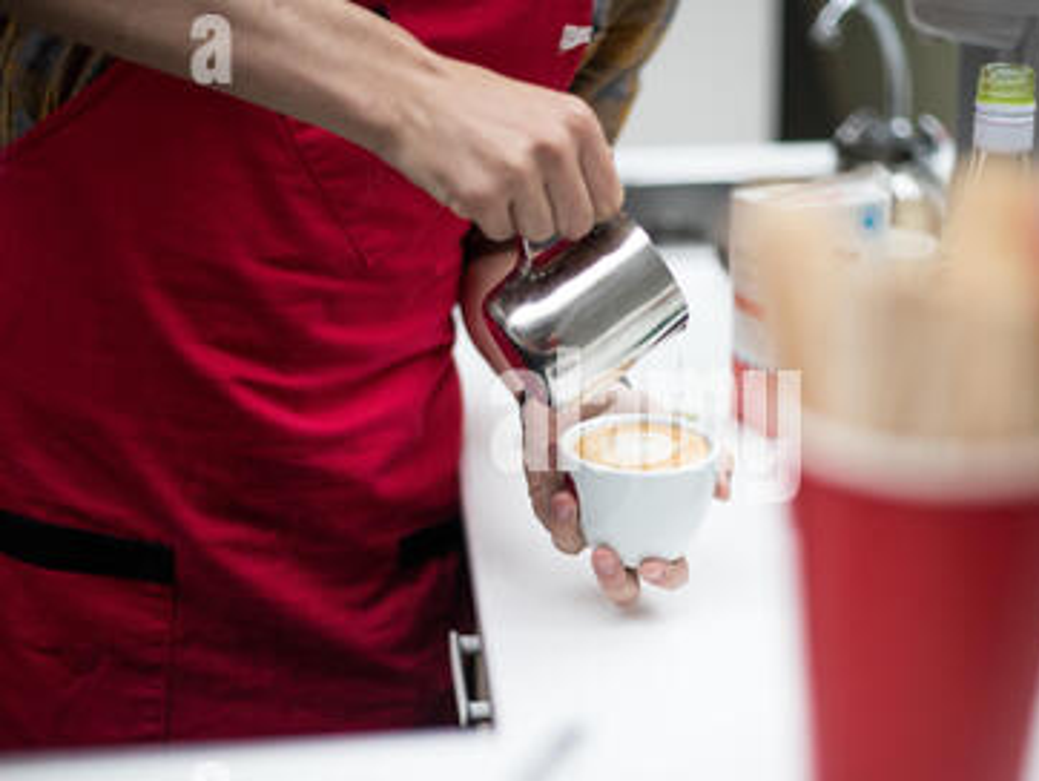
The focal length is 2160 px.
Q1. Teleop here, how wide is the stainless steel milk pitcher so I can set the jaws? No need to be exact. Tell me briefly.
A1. Around 86 mm, I'd say.

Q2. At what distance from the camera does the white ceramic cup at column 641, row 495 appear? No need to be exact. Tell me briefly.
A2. I'd say 1172 mm.

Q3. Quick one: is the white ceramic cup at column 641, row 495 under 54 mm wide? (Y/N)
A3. N.

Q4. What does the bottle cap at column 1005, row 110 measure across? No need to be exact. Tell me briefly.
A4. I'd say 31 mm.

